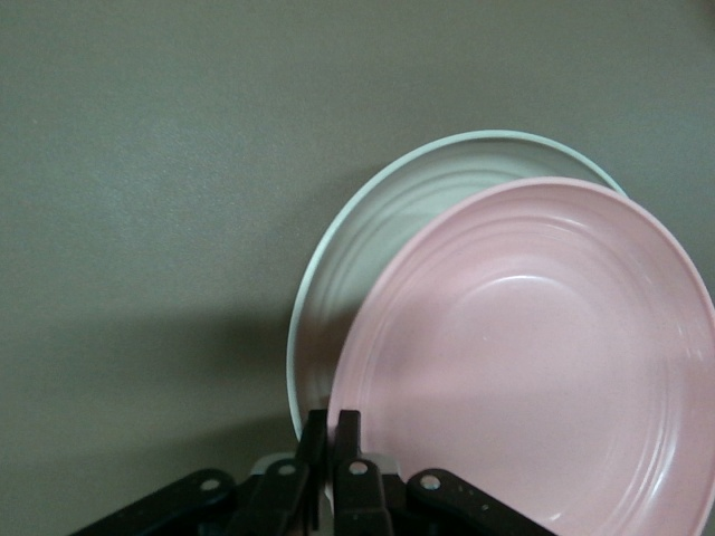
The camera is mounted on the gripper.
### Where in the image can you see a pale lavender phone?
No pale lavender phone in this image.

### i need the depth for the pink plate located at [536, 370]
19.2 centimetres.

